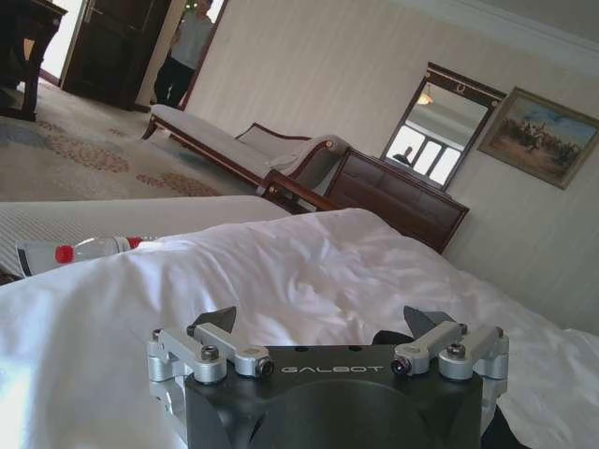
Measured from the camera, the farther of point [566, 400] and point [148, 50] is point [148, 50].
Seen from the camera, point [538, 246] lies at a depth of 317 centimeters.
Along the camera's viewing axis, point [235, 67] is 393 centimeters out.
